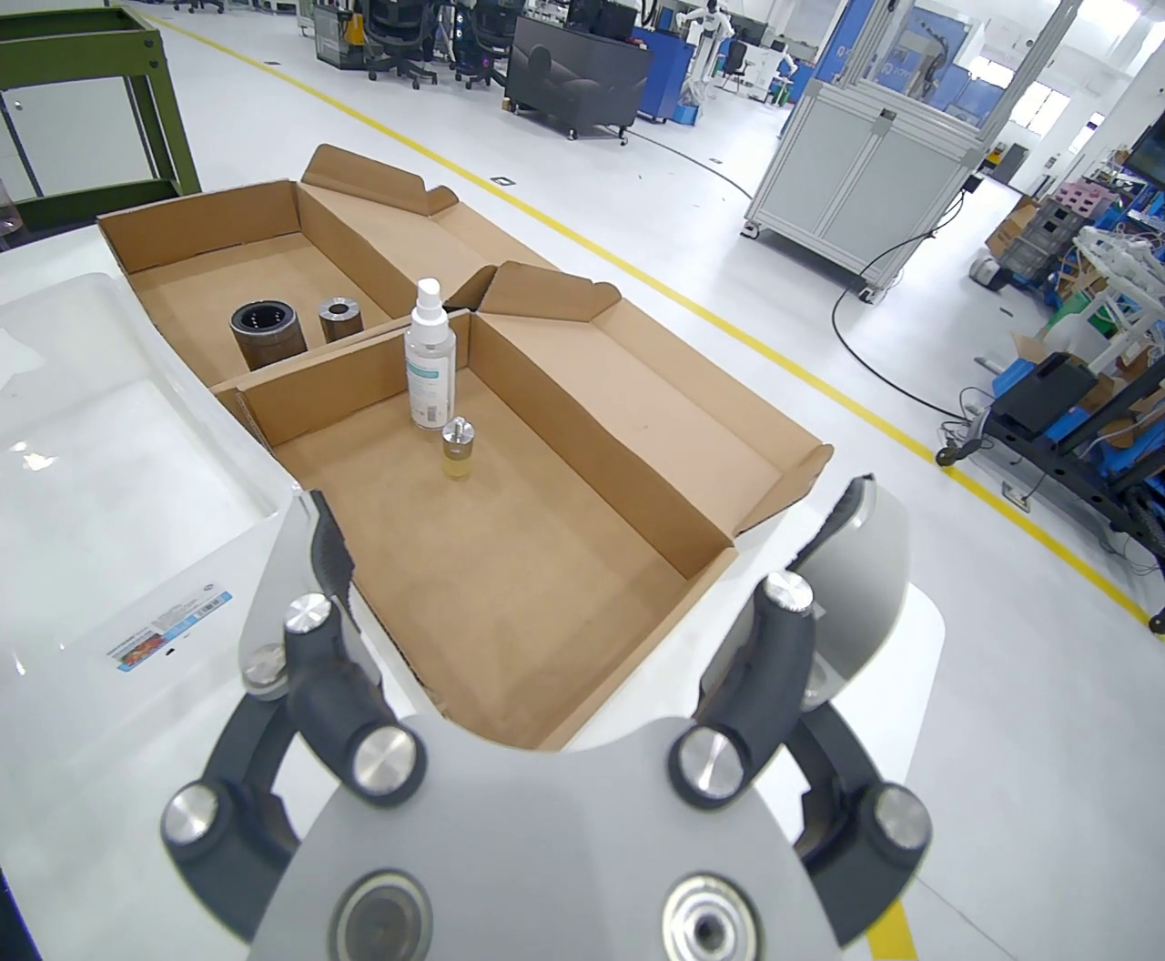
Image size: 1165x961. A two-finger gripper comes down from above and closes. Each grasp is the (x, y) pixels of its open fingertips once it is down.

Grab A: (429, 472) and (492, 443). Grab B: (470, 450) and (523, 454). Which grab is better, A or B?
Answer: A

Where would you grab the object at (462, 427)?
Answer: [[430, 450], [485, 452]]

